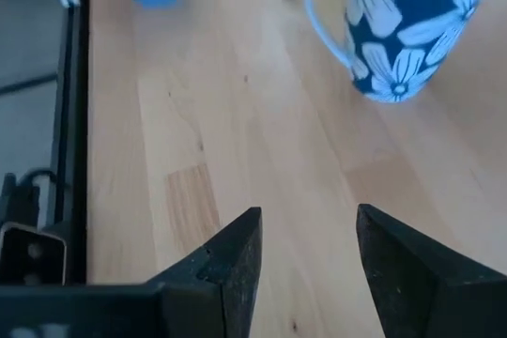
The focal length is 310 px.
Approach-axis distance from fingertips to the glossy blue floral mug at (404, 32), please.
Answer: 3.8 inches
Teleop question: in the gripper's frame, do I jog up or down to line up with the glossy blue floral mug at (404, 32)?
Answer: up
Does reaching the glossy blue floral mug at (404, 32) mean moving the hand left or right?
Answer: right
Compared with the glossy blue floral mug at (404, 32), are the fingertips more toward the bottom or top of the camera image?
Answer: bottom
